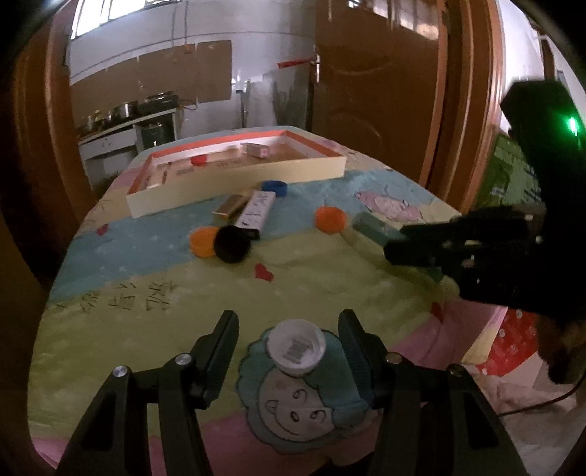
What's the distance from my viewpoint to the point at (452, 271)? In mm, please. A rough figure will do.

The scene depth at the point at (452, 271) is 96 millimeters.

Quick one: depth of the point at (178, 130)? In mm, please. A rough figure will do.

The point at (178, 130) sits 1536 millimeters from the camera.

At what distance from the camera does the point at (364, 91) appear? In mm, please. A rough figure will do.

In this image, the depth of the point at (364, 91) is roughly 732 millimeters.

